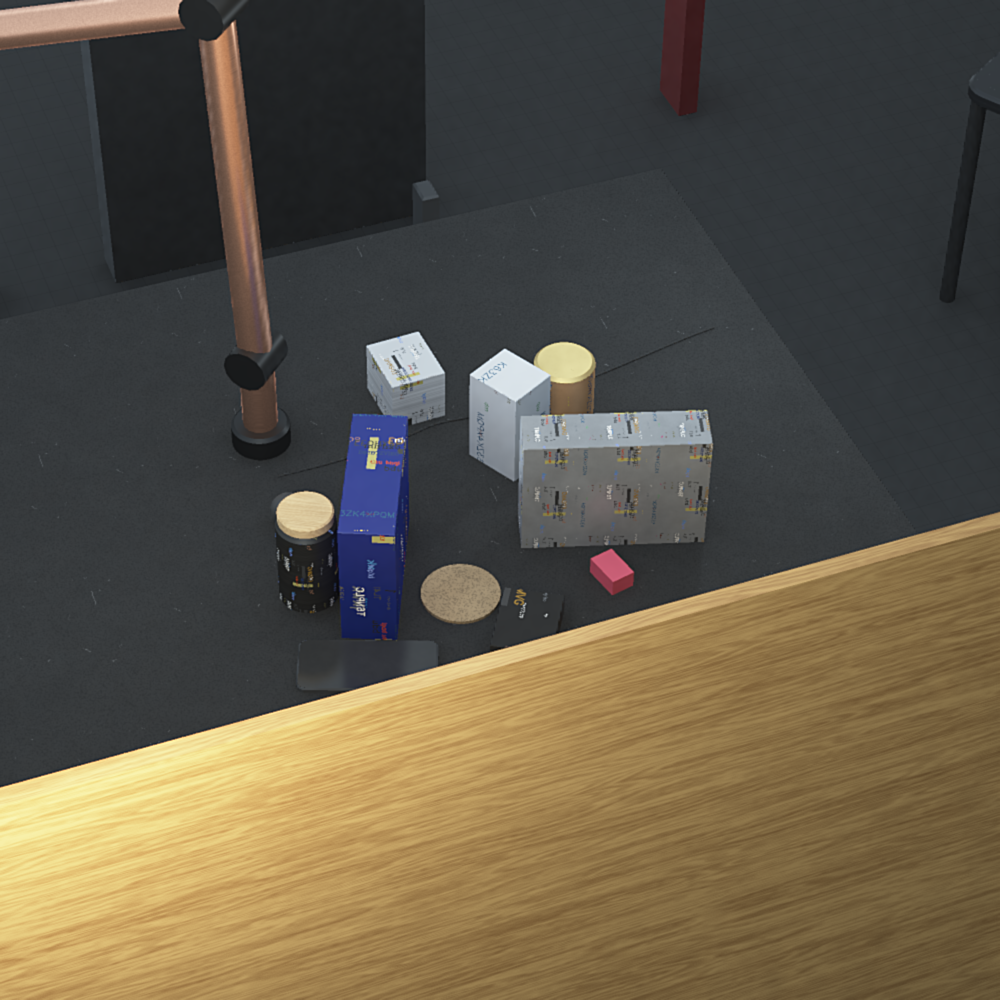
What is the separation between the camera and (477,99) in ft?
17.311

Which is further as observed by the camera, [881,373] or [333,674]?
[881,373]

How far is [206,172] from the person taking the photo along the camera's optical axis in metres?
4.765

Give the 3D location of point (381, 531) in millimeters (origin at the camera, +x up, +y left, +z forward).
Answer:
(-35, 130, 2973)

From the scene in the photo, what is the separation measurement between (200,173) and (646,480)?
185.6 centimetres

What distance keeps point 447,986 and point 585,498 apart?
60.0 cm

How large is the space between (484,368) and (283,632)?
0.406m

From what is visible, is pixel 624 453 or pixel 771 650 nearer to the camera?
pixel 771 650

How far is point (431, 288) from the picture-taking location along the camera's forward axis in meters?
3.539

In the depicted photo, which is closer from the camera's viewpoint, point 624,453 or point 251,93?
point 624,453

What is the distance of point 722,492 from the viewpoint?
128.71 inches

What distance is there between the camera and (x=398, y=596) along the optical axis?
3.079 meters

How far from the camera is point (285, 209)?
4.886m

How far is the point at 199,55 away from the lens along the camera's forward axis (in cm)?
459.6

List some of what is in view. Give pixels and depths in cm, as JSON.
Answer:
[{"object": "coaster", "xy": [460, 594], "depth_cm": 313.6}, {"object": "phone", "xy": [359, 663], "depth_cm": 305.0}]

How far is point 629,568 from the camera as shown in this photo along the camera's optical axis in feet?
10.315

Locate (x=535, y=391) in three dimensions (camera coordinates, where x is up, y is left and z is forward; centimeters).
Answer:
(12.8, -4.2, 321.2)

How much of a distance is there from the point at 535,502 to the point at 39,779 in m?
0.861
